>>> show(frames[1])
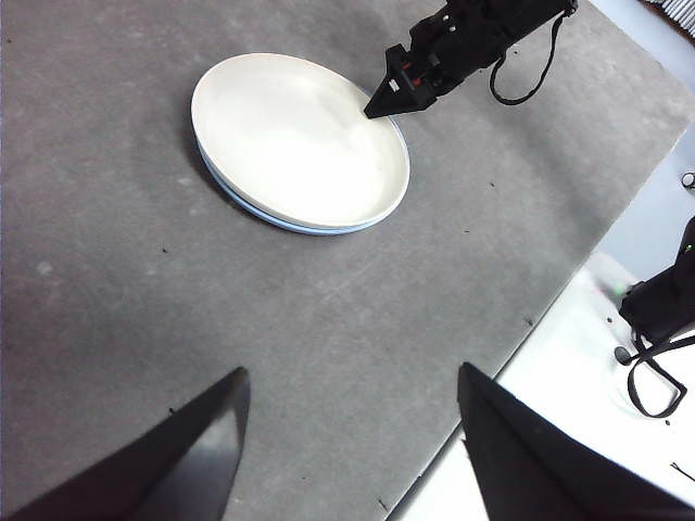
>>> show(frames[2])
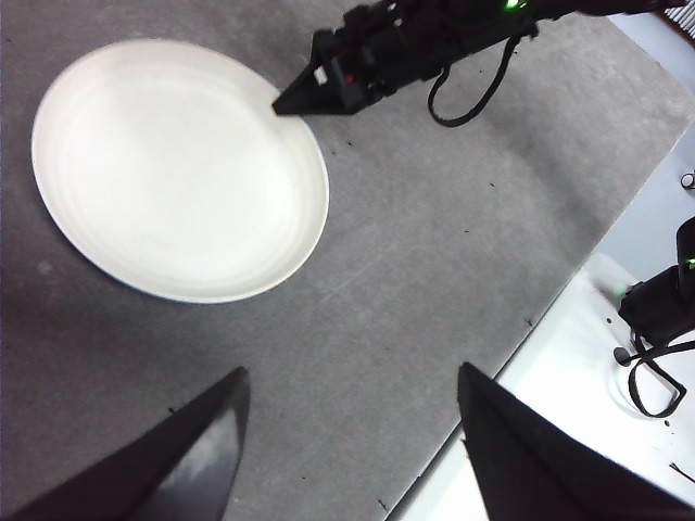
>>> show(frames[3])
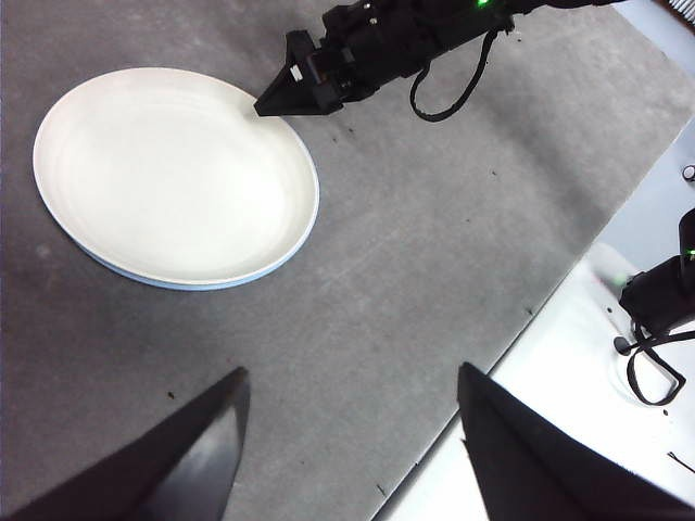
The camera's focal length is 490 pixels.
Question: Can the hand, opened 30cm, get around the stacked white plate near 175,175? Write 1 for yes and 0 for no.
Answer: 1

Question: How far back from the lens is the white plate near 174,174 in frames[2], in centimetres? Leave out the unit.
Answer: 39.5

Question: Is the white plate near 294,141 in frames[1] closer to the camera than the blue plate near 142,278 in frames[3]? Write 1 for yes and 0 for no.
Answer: 0

